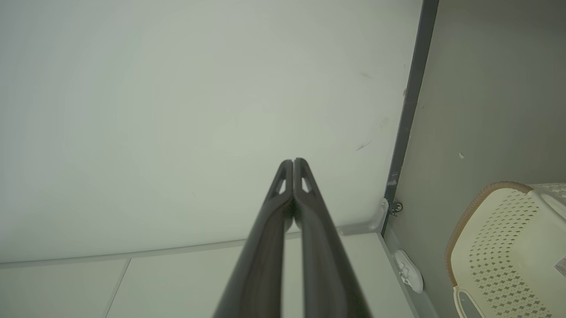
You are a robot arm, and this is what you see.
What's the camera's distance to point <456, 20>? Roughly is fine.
513mm.
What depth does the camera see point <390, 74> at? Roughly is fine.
655mm.
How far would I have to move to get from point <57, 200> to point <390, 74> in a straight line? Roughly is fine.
1264mm.
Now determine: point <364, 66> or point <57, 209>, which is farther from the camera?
Point <57, 209>.
